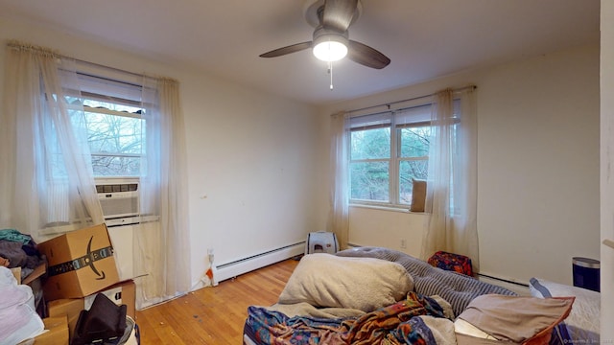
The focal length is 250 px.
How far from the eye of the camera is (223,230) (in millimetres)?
2947

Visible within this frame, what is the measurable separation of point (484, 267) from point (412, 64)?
225cm

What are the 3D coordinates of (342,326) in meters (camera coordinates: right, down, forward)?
(0.16, 0.69, 1.10)

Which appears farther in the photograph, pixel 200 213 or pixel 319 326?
pixel 200 213

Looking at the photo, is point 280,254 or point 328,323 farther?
point 280,254

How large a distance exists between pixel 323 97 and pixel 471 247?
2638 mm

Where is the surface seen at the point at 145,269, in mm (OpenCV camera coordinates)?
(-1510, 909, 2307)

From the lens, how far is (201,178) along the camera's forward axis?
275cm

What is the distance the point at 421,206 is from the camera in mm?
3025

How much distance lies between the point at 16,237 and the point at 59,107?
95cm

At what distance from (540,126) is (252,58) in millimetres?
2773

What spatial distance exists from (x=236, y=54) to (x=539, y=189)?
309cm

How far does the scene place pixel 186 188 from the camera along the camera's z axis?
255 centimetres

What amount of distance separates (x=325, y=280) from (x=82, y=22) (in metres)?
2.43

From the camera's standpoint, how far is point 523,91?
2.38m

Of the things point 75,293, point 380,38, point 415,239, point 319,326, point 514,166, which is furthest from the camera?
point 415,239

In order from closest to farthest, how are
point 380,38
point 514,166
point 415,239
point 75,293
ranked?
point 75,293 → point 380,38 → point 514,166 → point 415,239

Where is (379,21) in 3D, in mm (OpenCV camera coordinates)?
(515, -1074, 1756)

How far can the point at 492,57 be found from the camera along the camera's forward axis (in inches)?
91.0

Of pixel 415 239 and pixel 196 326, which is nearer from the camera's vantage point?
pixel 196 326

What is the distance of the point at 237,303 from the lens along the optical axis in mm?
2400

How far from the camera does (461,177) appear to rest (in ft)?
8.82

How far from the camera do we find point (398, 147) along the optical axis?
332cm
